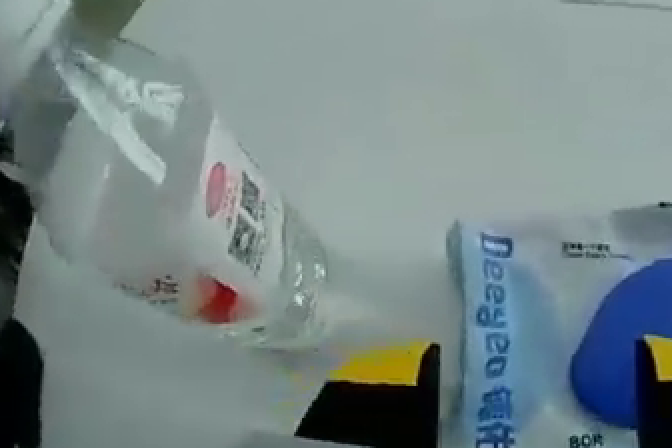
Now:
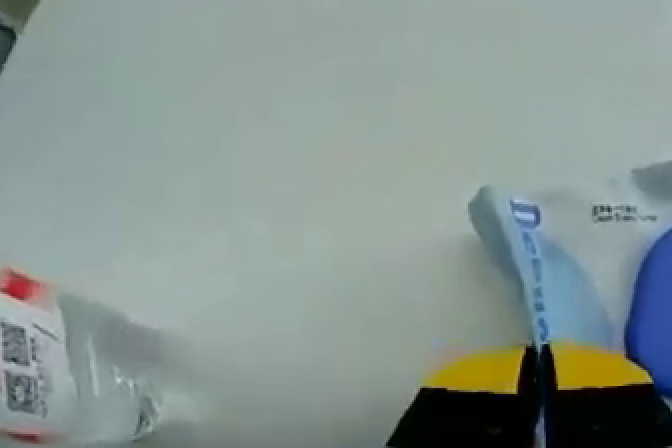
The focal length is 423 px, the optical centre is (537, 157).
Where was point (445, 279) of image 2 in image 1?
[605, 202]
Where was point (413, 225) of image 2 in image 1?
[578, 164]
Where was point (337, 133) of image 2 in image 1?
[509, 100]
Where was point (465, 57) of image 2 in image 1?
[601, 53]
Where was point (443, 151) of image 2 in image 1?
[595, 115]
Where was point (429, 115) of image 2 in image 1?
[581, 91]
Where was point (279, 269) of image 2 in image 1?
[467, 195]
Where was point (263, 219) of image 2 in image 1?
[450, 158]
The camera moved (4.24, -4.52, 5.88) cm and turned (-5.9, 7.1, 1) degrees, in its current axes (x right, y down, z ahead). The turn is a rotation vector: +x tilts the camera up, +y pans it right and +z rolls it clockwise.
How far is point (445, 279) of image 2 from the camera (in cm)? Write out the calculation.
In image 1: (605, 202)
Lens distortion: small
Without the rotation = (605, 202) rotated by (5.9, -7.1, -1) degrees = (552, 157)
Disparity in y = 157 - 279 = -122 px
Pixels from centre = 157 - 157 = 0 px
Depth = (focal length * move down - pixels from centre * move ahead) / disparity = (423 * (-4.52) - 0 * 5.88) / (-122) = (-1911.96 - 0) / (-122) = -1911.96 / (-122) = 15.7 cm
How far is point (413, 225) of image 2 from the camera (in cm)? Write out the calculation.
In image 1: (578, 164)
Lens distortion: small
Without the rotation = (578, 164) rotated by (5.9, -7.1, -1) degrees = (525, 120)
Disparity in x = 525 - 413 = 112 px
Pixels from centre = 525 - 537 = -12 px
Depth = (focal length * move right - pixels from centre * move ahead) / disparity = (423 * 4.24 - (-12) * 5.88) / 112 = (1793.52 - (-70.56)) / 112 = 1864.08 / 112 = 16.6 cm
